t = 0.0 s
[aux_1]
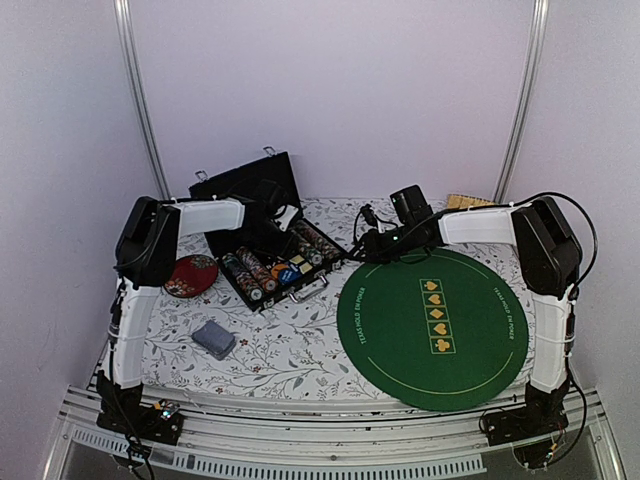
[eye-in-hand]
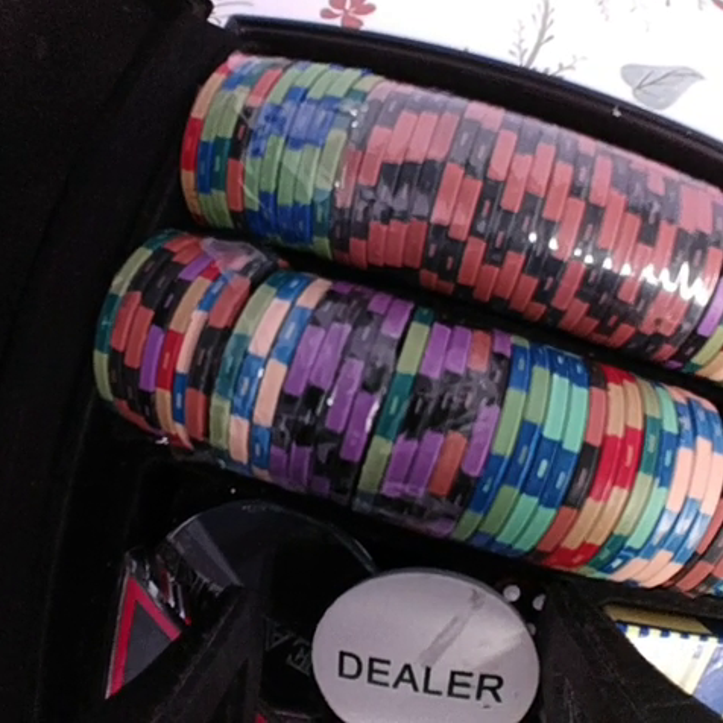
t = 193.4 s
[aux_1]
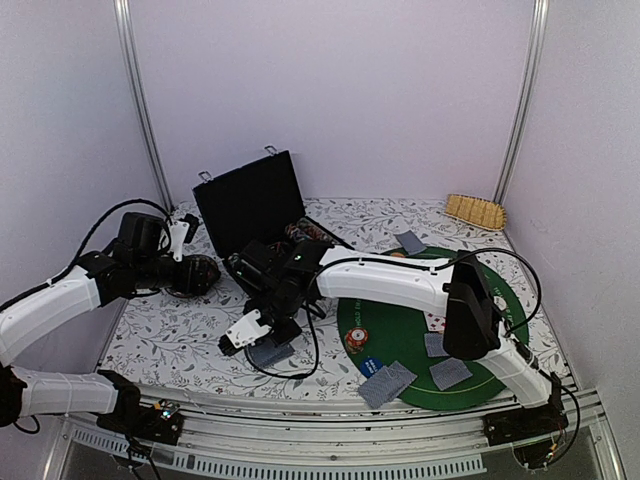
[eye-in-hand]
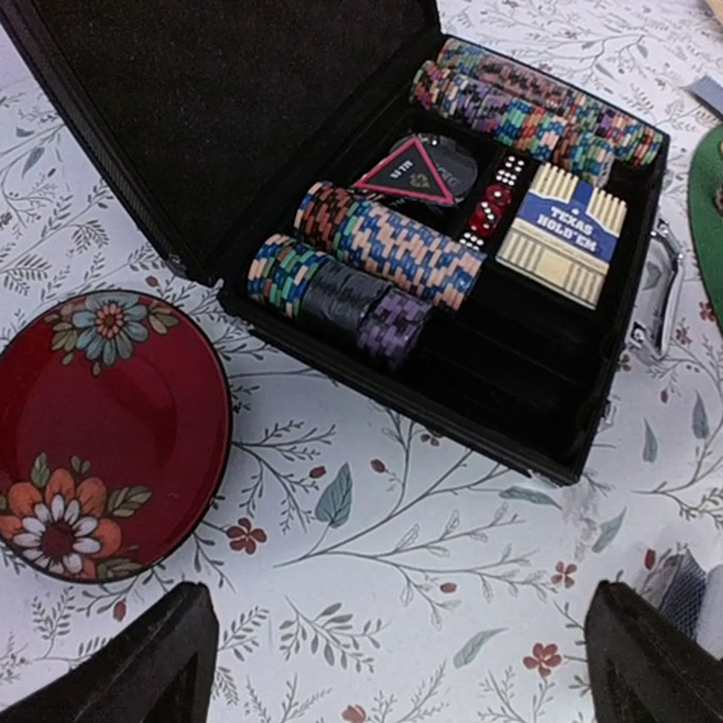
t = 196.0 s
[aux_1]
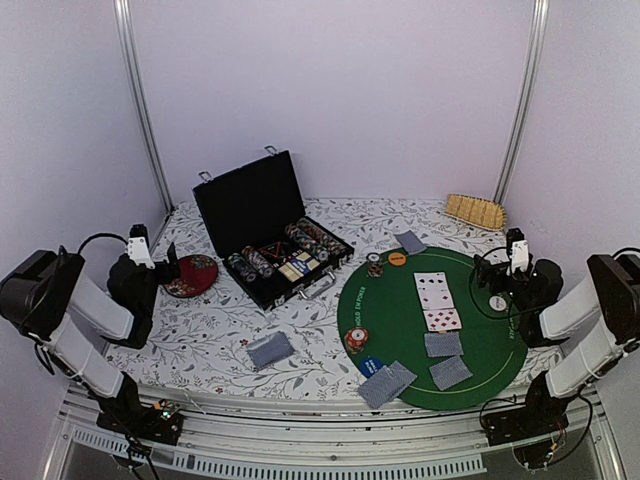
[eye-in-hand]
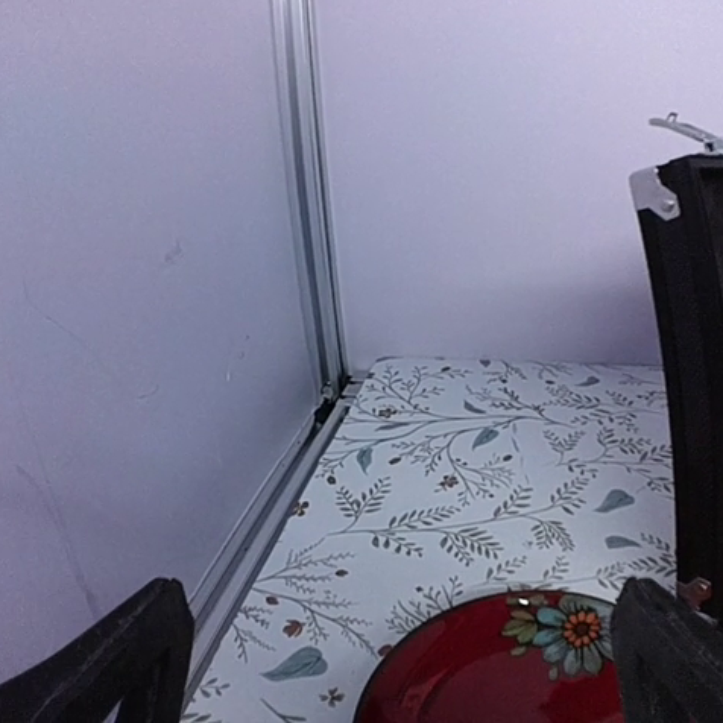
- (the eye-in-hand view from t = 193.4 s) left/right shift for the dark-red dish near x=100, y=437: left by 6 inches
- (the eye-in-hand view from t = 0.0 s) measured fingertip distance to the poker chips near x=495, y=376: 2 inches
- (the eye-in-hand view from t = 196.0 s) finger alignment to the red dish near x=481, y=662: right by 2 inches and down by 6 inches
